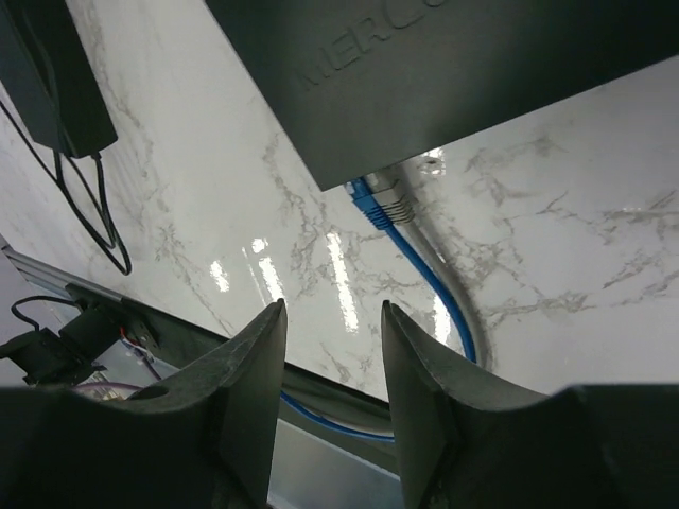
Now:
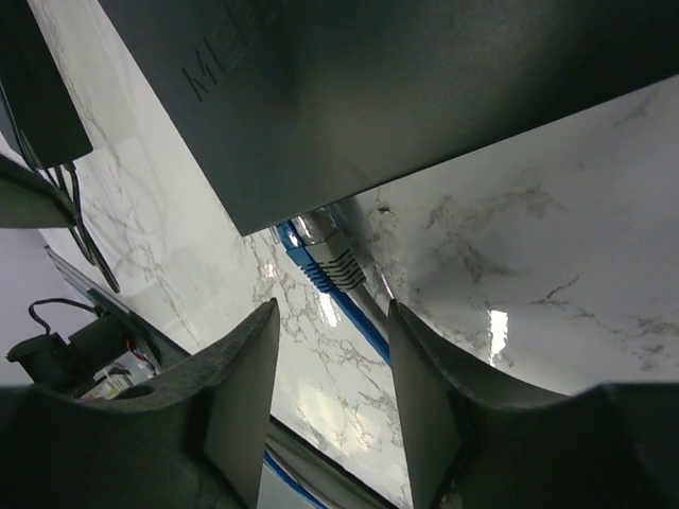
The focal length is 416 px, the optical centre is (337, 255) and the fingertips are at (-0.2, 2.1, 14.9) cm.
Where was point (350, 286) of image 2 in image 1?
[407, 220]
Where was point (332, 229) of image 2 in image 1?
[395, 179]
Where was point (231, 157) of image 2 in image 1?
[327, 131]
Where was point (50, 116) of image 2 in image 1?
[85, 109]
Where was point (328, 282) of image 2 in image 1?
[387, 220]
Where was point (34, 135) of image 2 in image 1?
[73, 127]
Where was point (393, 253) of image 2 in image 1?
[435, 194]
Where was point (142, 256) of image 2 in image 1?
[158, 236]
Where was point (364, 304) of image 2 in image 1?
[414, 234]
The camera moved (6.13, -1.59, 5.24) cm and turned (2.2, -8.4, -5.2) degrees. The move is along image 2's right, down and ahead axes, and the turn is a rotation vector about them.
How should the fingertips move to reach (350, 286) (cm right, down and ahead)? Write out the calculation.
In image 1: (407, 220)
Lens distortion: small
Corrected for the turn = (407, 220) rotated by (-2.2, 8.4, 5.2) degrees = (474, 245)
Parallax in x = 474 − 350 = 124 px
Pixels from centre = 474 − 337 = 137 px
Depth = (focal length × move right − pixels from centre × move ahead) / parallax = (416 × 6.13 − 137 × 5.24) / 124 = (2550.08 − 717.88) / 124 = 1832.2 / 124 = 14.8 cm
Right of the camera = (x − centre x) × depth / focal length = (350 − 337) × 14.8 / 416 = 0.5 cm
Down from the camera = (y − centre y) × depth / focal length = (286 − 255) × 14.8 / 416 = 1.1 cm
From the fingertips = (right, down, depth) − fingertips = (0.5, 1.1, 14.8) − (-0.2, 2.1, 14.9) = (0.7, -1.0, -0.1) cm
If I closed now, would that point be between the fingertips? maybe
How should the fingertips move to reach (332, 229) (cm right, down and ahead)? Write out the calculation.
In image 1: (395, 179)
Lens distortion: small
Corrected for the turn = (395, 179) rotated by (-2.2, 8.4, 5.2) degrees = (465, 202)
Parallax in x = 465 − 332 = 133 px
Pixels from centre = 465 − 337 = 128 px
Depth = (focal length × move right − pixels from centre × move ahead) / parallax = (416 × 6.13 − 128 × 5.24) / 133 = (2550.08 − 670.72) / 133 = 1879.36 / 133 = 14.1 cm
Right of the camera = (x − centre x) × depth / focal length = (332 − 337) × 14.1 / 416 = -0.2 cm
Down from the camera = (y − centre y) × depth / focal length = (229 − 255) × 14.1 / 416 = -0.9 cm
From the fingertips = (right, down, depth) − fingertips = (-0.2, -0.9, 14.1) − (-0.2, 2.1, 14.9) = (0.0, -3.0, -0.8) cm
If I closed now, would that point be between the fingertips? no
